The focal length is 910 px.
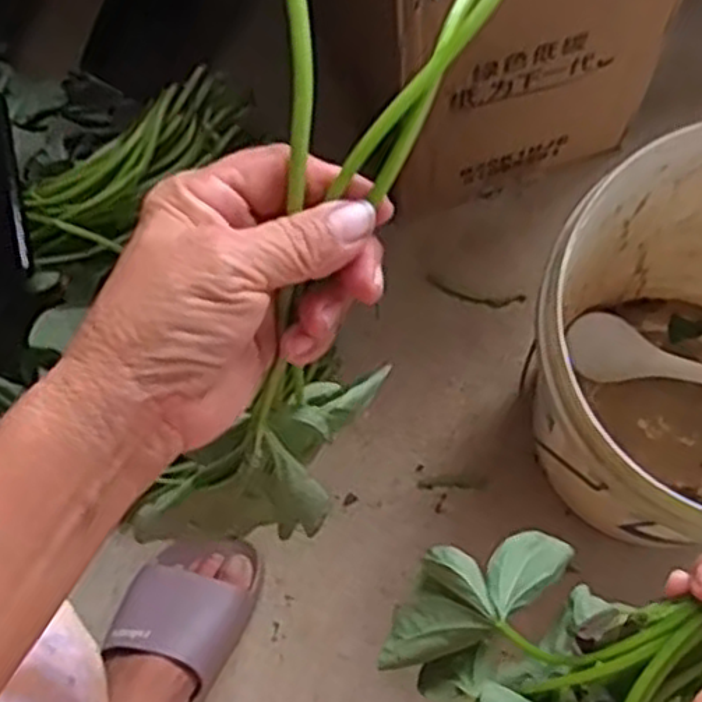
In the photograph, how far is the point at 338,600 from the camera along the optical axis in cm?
74.3

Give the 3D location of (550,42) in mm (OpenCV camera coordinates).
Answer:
(142, -213, 656)

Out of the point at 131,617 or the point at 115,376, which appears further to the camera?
the point at 131,617

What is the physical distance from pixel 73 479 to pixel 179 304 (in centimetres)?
6.4

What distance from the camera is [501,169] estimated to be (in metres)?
0.799

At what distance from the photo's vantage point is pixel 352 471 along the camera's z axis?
2.533ft

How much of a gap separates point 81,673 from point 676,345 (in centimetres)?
54.6

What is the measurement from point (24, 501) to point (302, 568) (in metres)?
0.489

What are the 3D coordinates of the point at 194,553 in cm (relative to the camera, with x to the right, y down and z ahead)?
(-12.9, 17.0, 75.8)

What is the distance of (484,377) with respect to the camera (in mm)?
788

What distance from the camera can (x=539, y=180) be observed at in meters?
0.818

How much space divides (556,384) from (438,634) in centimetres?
17.1

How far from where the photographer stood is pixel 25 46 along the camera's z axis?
2.976 ft

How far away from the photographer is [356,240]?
0.317m

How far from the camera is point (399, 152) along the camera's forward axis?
318 mm

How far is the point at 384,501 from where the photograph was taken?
764 millimetres

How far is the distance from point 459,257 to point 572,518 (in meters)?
0.262

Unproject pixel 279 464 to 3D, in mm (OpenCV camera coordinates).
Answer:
(-31, 51, 402)

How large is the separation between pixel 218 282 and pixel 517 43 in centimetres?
43.2
